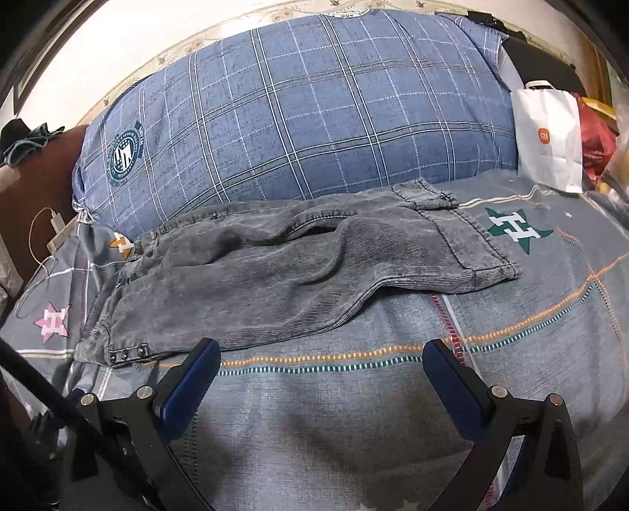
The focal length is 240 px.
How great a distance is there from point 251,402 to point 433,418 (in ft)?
0.450

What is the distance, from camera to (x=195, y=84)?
36.7 centimetres

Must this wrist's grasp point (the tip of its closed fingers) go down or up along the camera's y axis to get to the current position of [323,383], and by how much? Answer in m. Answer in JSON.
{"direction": "down", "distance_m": 0.051}

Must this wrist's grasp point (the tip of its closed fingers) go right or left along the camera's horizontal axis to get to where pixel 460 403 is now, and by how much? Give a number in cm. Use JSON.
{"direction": "right", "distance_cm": 5.3}

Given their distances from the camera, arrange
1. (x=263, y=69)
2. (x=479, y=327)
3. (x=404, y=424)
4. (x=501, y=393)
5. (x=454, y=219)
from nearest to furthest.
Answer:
1. (x=501, y=393)
2. (x=404, y=424)
3. (x=479, y=327)
4. (x=454, y=219)
5. (x=263, y=69)

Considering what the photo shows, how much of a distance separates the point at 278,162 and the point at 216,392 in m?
0.401

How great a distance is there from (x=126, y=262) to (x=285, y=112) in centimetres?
49.2

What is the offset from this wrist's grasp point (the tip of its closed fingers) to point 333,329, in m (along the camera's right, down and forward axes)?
(0.011, 0.017, 0.080)

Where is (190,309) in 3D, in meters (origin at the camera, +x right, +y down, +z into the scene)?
(-0.162, 0.050, 0.269)

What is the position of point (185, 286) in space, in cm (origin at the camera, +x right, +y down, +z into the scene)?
(-18.2, 2.4, 29.2)

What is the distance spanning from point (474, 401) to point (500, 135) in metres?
0.587

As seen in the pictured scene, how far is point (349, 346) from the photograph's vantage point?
0.193 metres

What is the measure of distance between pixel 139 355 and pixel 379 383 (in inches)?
10.72

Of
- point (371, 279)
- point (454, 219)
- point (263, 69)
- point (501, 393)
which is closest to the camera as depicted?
point (501, 393)

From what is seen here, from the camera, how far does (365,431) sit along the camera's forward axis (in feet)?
0.436

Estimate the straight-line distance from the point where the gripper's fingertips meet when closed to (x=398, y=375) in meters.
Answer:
0.077

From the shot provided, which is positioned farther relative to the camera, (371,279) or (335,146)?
(335,146)

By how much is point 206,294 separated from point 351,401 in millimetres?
214

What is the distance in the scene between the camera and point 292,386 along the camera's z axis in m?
0.175

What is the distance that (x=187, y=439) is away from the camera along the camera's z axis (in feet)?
0.478

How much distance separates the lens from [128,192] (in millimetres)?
438

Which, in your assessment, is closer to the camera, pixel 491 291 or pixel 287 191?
pixel 491 291

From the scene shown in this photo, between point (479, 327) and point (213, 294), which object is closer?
point (479, 327)

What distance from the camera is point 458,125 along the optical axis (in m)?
0.380

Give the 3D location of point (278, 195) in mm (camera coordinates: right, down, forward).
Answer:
(-82, -144, 459)

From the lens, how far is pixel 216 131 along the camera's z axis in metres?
0.404

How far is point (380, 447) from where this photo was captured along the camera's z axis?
121 millimetres
